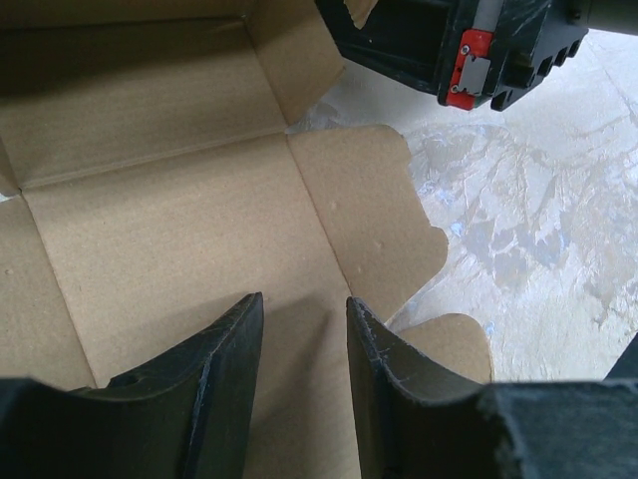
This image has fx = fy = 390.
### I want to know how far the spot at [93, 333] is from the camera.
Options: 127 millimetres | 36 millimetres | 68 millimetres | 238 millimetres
127 millimetres

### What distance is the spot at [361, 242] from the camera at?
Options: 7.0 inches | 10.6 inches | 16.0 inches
7.0 inches

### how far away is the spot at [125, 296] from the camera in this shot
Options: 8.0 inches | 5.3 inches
5.3 inches

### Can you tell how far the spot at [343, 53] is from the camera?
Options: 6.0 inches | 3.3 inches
6.0 inches

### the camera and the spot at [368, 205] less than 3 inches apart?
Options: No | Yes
No

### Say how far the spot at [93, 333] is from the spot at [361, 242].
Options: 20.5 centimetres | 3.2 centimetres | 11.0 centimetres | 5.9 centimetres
11.0 centimetres

